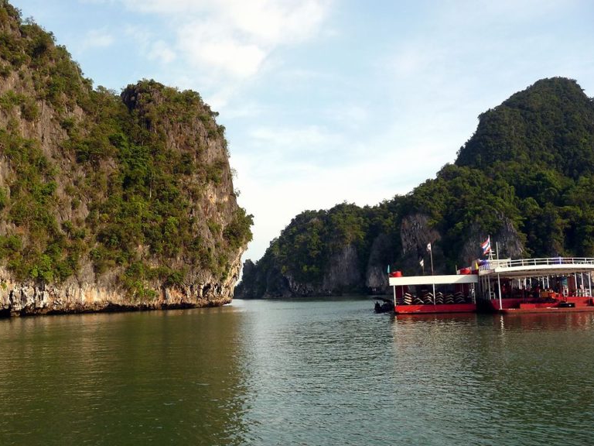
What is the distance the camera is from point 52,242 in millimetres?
50840

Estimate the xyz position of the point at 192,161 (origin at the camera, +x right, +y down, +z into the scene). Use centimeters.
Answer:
(-1454, -850, 6901)

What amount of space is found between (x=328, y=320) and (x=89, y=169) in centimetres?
3585

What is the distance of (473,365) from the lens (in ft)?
61.5

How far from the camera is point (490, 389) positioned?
602 inches

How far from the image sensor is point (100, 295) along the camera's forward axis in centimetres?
5451

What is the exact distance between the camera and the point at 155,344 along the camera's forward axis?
84.1 feet

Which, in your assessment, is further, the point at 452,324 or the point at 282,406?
the point at 452,324

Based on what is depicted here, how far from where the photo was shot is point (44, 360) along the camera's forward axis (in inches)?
811

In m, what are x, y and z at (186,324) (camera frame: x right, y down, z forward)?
(-8.32, 7.61, 37.27)

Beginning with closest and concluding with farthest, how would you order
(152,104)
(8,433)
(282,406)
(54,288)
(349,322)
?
(8,433) → (282,406) → (349,322) → (54,288) → (152,104)

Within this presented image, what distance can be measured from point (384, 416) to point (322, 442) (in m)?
2.34

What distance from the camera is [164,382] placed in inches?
645

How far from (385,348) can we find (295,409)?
11.1 metres

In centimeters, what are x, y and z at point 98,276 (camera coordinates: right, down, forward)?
(-2189, 585, 5422)

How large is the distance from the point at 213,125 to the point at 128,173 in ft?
59.2

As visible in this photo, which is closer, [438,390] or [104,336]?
[438,390]

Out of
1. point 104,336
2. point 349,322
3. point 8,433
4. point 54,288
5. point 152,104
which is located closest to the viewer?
point 8,433

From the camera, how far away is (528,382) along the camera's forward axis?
16.1 metres

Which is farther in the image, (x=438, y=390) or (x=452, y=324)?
(x=452, y=324)

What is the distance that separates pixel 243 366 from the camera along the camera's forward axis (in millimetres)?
19473

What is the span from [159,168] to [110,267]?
53.0 feet

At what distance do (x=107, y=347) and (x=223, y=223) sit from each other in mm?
48103
